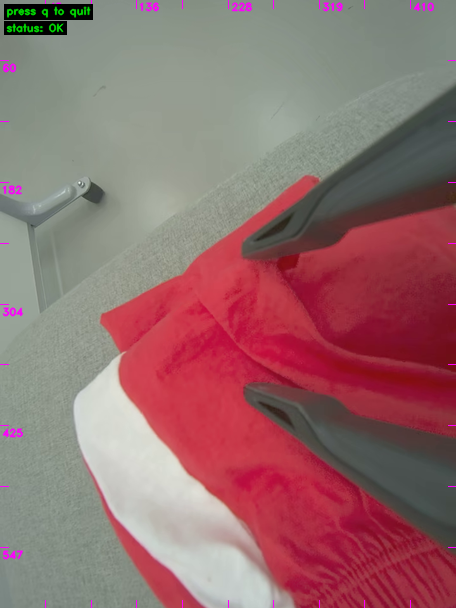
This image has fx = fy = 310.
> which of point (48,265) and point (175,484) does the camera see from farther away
Point (48,265).
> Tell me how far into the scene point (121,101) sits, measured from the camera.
93.1 cm.
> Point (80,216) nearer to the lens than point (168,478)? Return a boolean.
False
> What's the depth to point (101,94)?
97.4 cm.
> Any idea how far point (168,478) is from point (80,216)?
92.0 cm.
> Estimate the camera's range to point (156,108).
87.2 cm.
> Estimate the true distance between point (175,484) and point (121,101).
106.6 cm.
